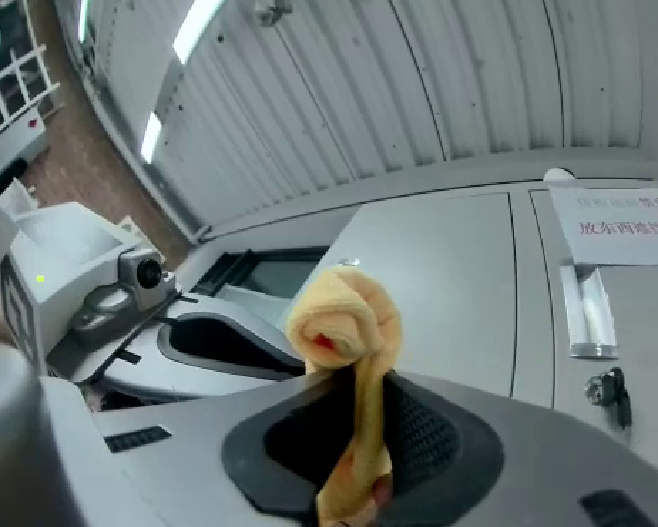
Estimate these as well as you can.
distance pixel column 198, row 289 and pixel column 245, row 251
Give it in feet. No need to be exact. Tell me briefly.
Looks like 3 feet.

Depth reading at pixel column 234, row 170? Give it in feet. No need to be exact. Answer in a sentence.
It's roughly 8 feet from the lens.

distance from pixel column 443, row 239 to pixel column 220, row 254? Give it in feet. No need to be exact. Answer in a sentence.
It comes to 14 feet.

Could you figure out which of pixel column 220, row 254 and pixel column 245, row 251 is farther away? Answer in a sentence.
My answer is pixel column 220, row 254.

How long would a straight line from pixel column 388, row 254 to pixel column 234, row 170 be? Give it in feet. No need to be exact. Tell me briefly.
About 9 feet.

